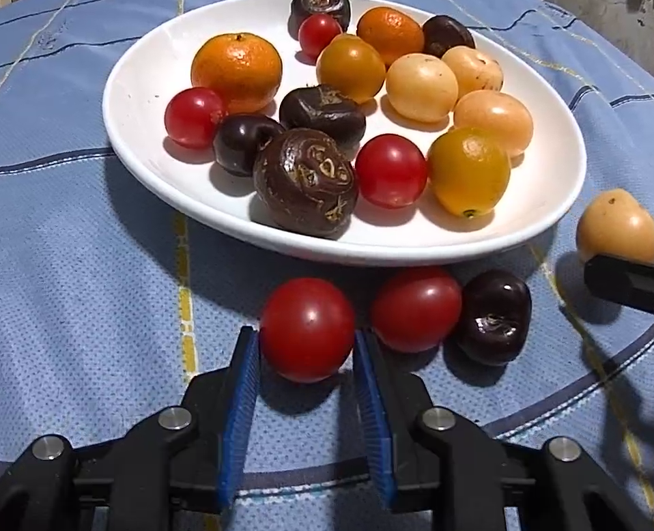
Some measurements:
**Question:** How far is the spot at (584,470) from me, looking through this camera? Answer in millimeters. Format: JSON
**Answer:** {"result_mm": 61}

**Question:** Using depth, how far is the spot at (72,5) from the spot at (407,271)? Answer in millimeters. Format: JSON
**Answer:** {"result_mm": 499}

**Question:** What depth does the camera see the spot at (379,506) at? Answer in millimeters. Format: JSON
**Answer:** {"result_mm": 113}

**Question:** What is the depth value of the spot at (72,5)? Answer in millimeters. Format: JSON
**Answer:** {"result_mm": 357}

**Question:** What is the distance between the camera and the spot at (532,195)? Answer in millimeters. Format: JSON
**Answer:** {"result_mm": 182}

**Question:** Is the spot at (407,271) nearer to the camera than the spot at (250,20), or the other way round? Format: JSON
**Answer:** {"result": "spot at (407,271)"}

